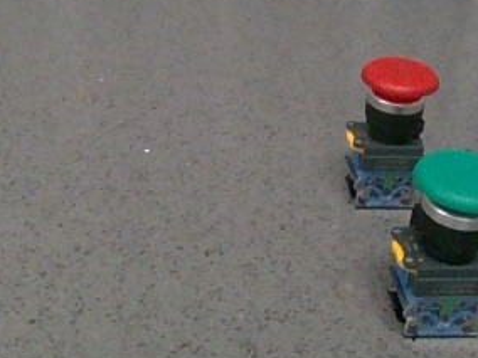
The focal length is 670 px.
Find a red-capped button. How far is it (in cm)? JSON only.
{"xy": [398, 79], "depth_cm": 33.8}
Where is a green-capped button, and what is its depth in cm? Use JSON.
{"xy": [465, 184], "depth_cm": 25.9}
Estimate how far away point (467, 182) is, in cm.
26.0
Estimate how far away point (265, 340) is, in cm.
28.7
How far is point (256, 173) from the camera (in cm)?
39.9
